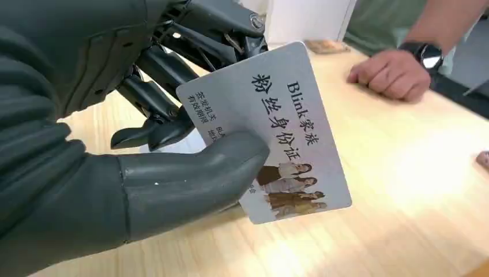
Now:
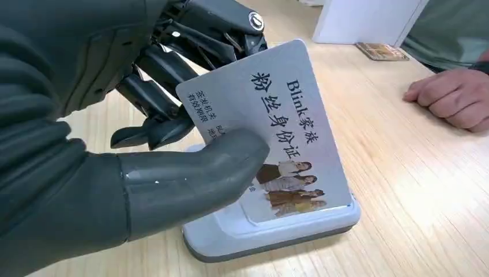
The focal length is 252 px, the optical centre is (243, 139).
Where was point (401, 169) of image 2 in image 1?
[345, 135]
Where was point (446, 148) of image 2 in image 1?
[385, 116]
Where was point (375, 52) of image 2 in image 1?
[320, 46]
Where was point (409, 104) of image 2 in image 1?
[352, 85]
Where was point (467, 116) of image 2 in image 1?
[397, 87]
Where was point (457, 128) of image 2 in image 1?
[393, 99]
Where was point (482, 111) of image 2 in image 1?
[408, 82]
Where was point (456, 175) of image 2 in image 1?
[393, 135]
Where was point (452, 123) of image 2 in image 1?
[388, 96]
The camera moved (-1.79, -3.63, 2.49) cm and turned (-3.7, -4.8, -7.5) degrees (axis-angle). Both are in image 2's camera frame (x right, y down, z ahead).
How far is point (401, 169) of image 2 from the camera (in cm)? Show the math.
Match in image 1: (345, 135)
Lens distortion: small
With the camera's turn undone = (345, 135) rotated by (3.7, 4.8, 7.5) degrees = (371, 134)
Shift in y = 134 - 169 = -35 px
Pixels from centre = 134 - 139 = -5 px
Depth = (focal length · move down - pixels from centre · move ahead) / shift = (252 · (-3.63) - (-5) · 2.49) / (-35) = (-914.76 - (-12.45)) / (-35) = -902.31 / (-35) = 25.8 cm
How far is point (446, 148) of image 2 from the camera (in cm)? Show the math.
Match in image 1: (385, 116)
Lens distortion: small
With the camera's turn undone = (385, 116) rotated by (3.7, 4.8, 7.5) degrees = (418, 119)
Shift in y = 119 - 148 = -29 px
Pixels from centre = 119 - 139 = -20 px
Depth = (focal length · move down - pixels from centre · move ahead) / shift = (252 · (-3.63) - (-20) · 2.49) / (-29) = (-914.76 - (-49.8)) / (-29) = -864.96 / (-29) = 29.8 cm
